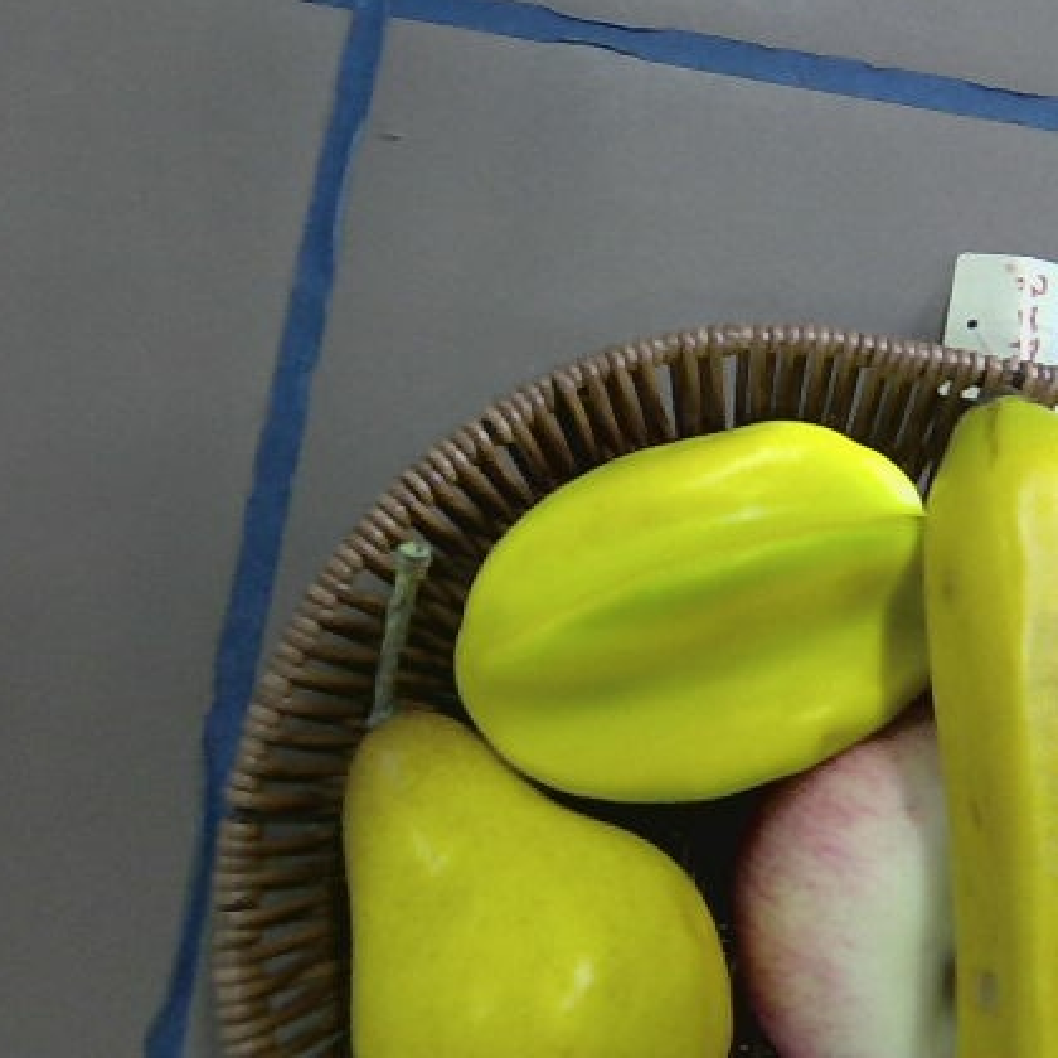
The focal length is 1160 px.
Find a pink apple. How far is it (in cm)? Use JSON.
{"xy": [842, 895], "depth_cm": 20.6}
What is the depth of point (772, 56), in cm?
31.2
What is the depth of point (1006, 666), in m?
0.195
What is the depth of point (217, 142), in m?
0.296
